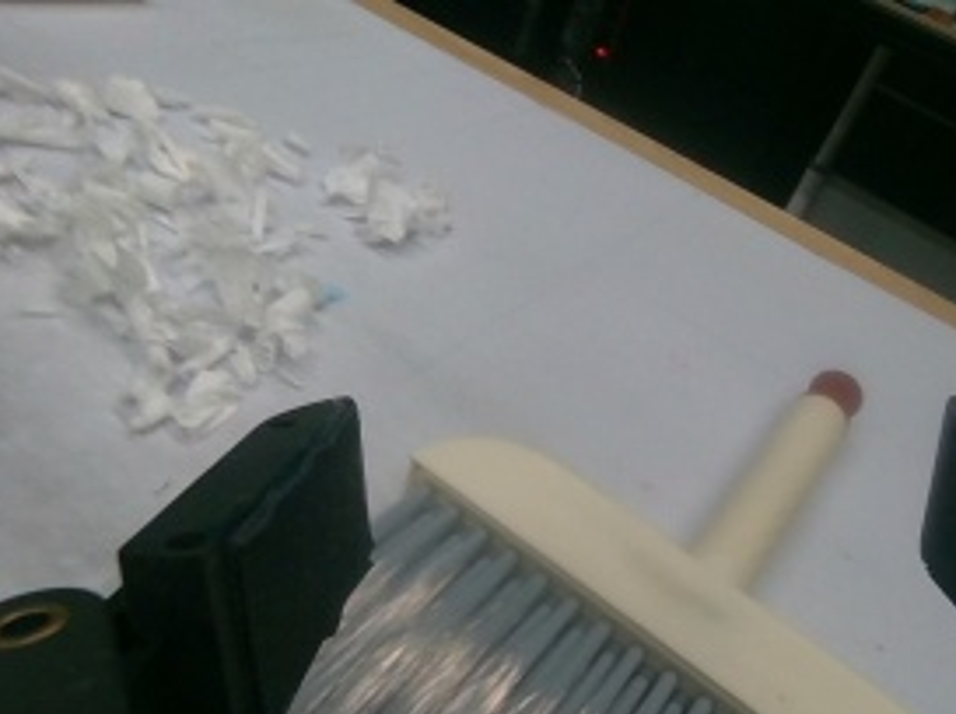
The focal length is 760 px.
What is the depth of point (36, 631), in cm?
6.3
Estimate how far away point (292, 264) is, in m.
0.281
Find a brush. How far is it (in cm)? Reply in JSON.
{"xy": [558, 691], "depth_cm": 17.6}
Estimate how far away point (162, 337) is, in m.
0.231
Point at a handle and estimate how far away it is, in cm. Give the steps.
Pixel: (765, 498)
Endpoints: (758, 458), (807, 492)
Span in pixels = √((807 - 758)² + (492 - 458)²) = 60 px
True span ≈ 2.1 cm
Depth = focal length · true span / span in pixels = 760 · 2.1 / 60 = 26.6 cm
